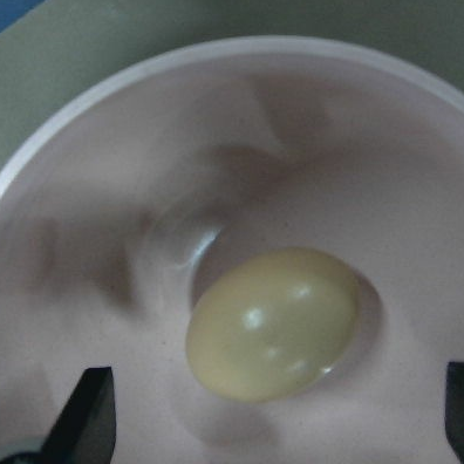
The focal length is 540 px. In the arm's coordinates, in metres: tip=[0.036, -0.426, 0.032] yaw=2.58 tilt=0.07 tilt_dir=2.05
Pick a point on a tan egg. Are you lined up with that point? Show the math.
Tan egg: at (274, 322)
Spot straight below the gripper: (275, 376)
Gap right in the image ≈ 0.000 m
Gap up in the image ≈ 0.017 m
Image right, in the arm's axes = (cos(yaw), sin(yaw)) = (cos(2.58), sin(2.58)) = (-0.846, 0.533)
Image up, in the arm's axes = (-sin(yaw), cos(yaw)) = (-0.533, -0.846)
Move = gap right × image right + gap up × image up = 0.000 × (-0.846, 0.533) + 0.017 × (-0.533, -0.846) = (-0.009, -0.014) m
Goal = tip + move = (0.036, -0.426) + (-0.009, -0.014) = (0.027, -0.440) m
Distance to move = √((-0.009)² + (-0.014)²) = 0.017 m
Lined up (within 0.02 m)? 0.017 < 0.02, so yes
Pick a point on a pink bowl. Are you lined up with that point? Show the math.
Pink bowl: at (89, 195)
Spot straight below the gripper: (275, 376)
Gap right in the image ≈ -0.051 m
Gap up in the image ≈ 0.057 m
Image right, in the arm's axes = (cos(yaw), sin(yaw)) = (cos(2.58), sin(2.58)) = (-0.846, 0.533)
Image up, in the arm's axes = (-sin(yaw), cos(yaw)) = (-0.533, -0.846)
Move = gap right × image right + gap up × image up = -0.051 × (-0.846, 0.533) + 0.057 × (-0.533, -0.846) = (0.013, -0.075) m
Goal = tip + move = (0.036, -0.426) + (0.013, -0.075) = (0.049, -0.501) m
Distance to move = √(0.013² + (-0.075)²) = 0.076 m
Lined up (within 0.02 m)? 0.076 ≥ 0.02, so no
